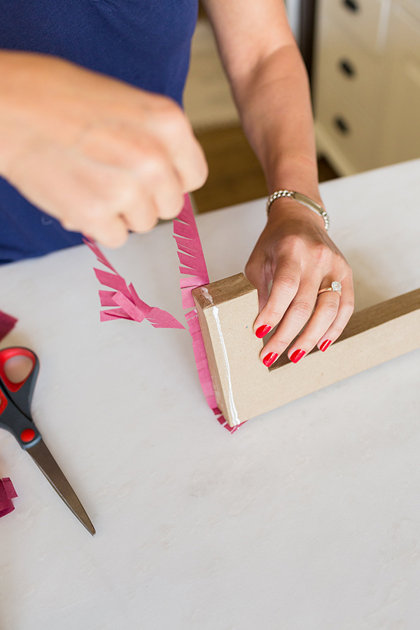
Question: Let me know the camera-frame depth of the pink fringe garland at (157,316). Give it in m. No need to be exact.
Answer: 0.61 m

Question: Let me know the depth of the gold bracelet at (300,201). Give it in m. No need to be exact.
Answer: 0.75 m

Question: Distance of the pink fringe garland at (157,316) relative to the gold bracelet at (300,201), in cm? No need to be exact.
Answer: 23 cm

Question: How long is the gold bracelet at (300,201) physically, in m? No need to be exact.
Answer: 0.07 m

